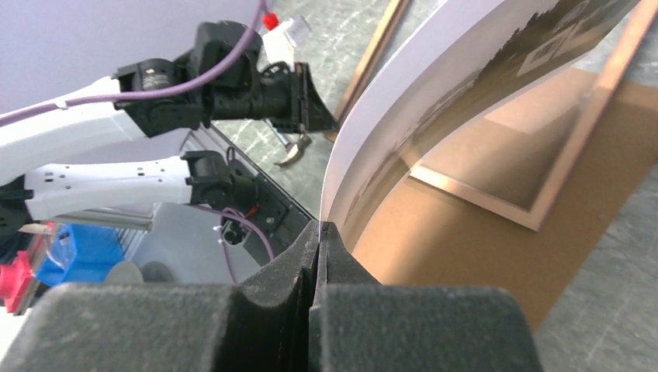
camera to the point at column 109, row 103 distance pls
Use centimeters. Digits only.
37.0
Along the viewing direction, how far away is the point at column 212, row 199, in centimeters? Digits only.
54.9
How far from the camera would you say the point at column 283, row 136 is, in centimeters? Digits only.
63.5
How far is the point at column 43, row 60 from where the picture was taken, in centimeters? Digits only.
57.4
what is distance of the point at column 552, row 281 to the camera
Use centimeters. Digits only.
36.8
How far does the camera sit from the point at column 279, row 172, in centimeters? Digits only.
63.6
